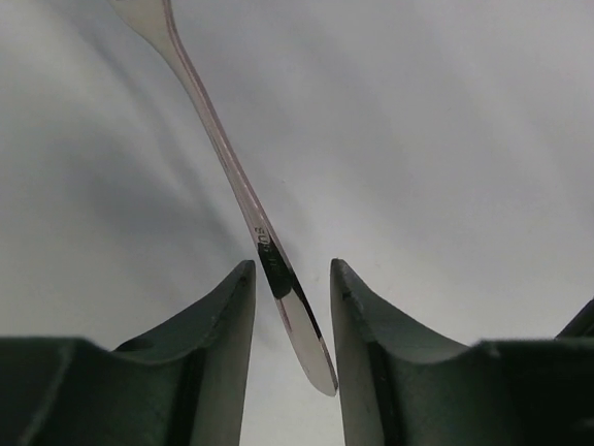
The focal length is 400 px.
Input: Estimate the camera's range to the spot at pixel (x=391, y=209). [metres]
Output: 0.181
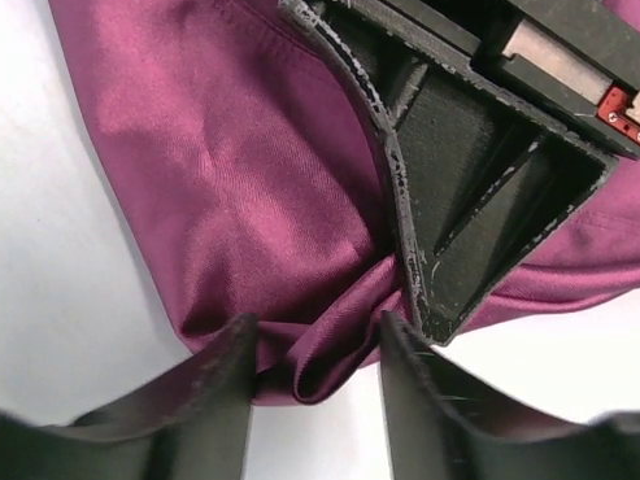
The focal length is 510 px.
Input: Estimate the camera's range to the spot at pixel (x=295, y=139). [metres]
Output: 0.177
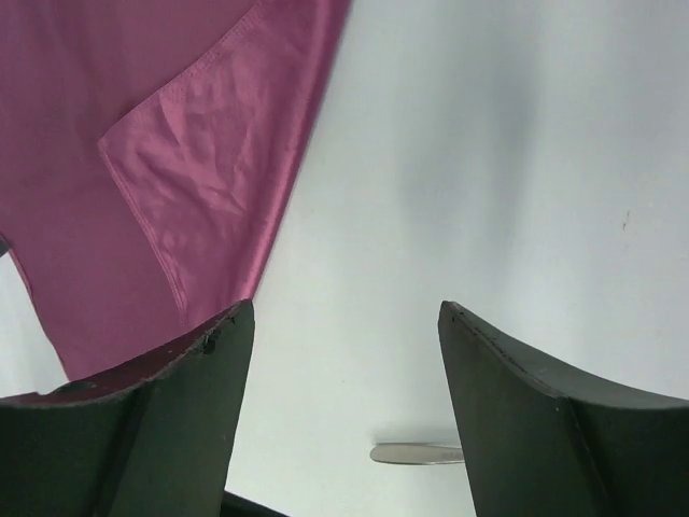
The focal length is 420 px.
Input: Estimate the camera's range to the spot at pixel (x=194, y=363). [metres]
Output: 0.093
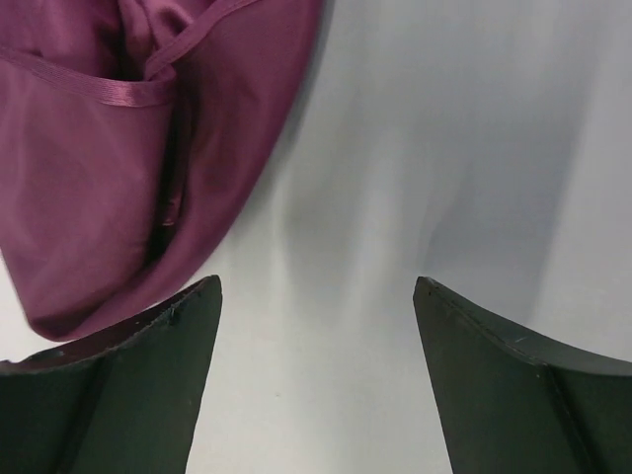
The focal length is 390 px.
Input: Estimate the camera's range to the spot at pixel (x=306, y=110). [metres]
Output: 0.170
